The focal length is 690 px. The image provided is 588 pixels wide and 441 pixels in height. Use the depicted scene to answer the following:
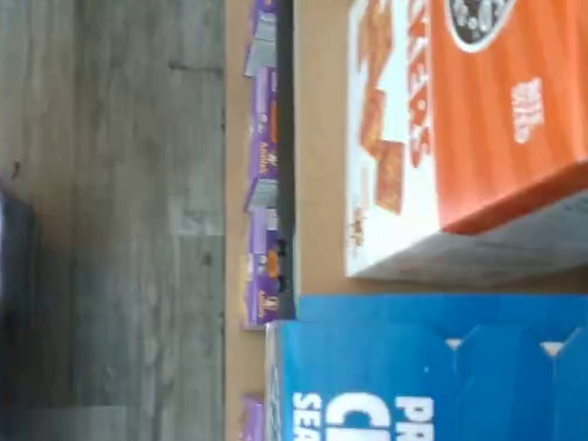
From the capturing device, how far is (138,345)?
1.01 meters

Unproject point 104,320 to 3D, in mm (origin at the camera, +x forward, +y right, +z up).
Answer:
(1009, -275, -144)

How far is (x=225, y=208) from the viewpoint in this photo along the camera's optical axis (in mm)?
1011

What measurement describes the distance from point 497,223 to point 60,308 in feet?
2.98

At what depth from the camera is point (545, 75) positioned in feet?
0.50

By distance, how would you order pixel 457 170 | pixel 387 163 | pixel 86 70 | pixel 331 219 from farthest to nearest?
pixel 86 70
pixel 331 219
pixel 387 163
pixel 457 170

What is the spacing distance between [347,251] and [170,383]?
0.73 metres

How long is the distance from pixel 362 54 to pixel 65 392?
0.82m

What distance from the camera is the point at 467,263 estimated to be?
26.7 cm

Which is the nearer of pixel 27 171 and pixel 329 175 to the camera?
pixel 329 175

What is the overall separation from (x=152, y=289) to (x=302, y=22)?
0.73 metres

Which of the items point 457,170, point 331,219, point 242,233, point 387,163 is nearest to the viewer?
point 457,170

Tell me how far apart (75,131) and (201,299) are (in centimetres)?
31.4

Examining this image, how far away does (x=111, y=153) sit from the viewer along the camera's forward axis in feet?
3.46

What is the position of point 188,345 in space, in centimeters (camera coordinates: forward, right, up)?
(101.8, -15.6, -18.4)

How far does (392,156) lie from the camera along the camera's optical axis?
263 mm

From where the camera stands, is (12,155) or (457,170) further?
(12,155)

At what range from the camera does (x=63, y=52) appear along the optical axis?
3.523ft

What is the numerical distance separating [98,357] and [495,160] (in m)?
0.91

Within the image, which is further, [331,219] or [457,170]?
[331,219]

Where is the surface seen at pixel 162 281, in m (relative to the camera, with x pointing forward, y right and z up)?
(1.031, -0.195, -0.091)

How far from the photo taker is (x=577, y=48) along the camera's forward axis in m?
0.14

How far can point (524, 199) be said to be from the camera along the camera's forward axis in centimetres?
16.8
